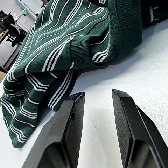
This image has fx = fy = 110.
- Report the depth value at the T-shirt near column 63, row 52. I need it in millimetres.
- 142 mm
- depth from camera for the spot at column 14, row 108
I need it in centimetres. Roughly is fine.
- 22 cm
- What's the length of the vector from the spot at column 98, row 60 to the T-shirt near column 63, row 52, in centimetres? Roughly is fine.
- 5 cm
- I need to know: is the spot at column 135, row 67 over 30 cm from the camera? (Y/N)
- N
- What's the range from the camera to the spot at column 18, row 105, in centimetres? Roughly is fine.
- 22 cm
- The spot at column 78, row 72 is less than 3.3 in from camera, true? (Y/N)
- N
